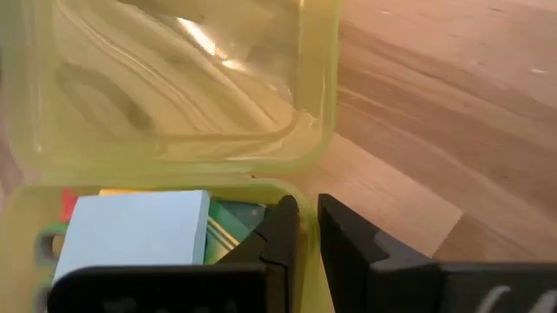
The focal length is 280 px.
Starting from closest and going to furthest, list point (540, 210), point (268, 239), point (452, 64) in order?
point (268, 239)
point (540, 210)
point (452, 64)

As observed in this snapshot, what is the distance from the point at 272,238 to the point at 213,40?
0.162 metres

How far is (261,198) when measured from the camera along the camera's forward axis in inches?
5.61

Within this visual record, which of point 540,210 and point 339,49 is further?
point 339,49

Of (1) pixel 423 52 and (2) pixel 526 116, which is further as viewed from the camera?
(1) pixel 423 52

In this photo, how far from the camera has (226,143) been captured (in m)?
0.170

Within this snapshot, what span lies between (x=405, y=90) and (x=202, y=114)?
120 millimetres

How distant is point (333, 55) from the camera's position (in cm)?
15.4

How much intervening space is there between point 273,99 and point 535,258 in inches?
5.33

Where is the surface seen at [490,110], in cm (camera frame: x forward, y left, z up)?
(11.7, -8.9, 1.9)

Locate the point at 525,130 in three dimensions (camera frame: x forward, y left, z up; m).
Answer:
(0.110, -0.098, 0.010)

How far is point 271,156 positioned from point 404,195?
69 mm

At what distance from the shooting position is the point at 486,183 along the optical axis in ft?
0.367

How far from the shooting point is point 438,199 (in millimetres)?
118

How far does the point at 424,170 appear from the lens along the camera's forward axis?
12.3 centimetres

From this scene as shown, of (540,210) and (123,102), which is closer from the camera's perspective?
(540,210)

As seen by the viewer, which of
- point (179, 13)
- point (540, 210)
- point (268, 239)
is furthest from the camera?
point (179, 13)

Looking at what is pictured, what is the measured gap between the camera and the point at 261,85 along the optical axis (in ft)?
0.557

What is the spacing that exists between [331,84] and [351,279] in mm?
108

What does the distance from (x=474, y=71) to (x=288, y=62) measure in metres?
0.093

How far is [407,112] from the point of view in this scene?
13.1cm

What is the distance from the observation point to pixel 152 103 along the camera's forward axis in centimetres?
20.2

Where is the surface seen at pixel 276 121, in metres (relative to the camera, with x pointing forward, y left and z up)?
(0.159, 0.001, 0.020)
